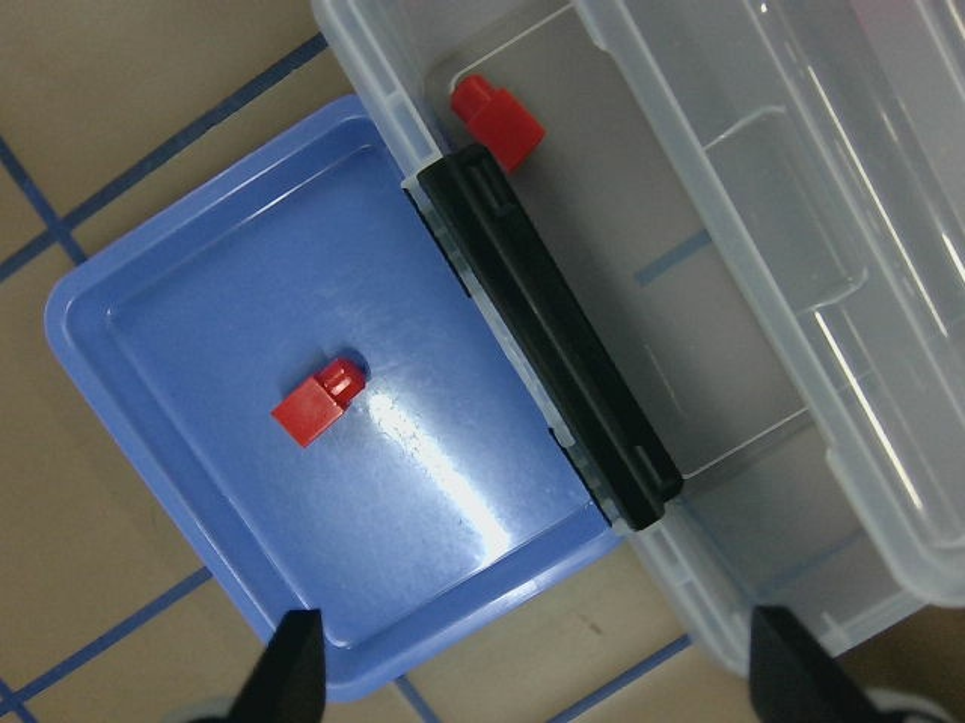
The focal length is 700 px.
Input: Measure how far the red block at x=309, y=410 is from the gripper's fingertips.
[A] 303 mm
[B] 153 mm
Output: A
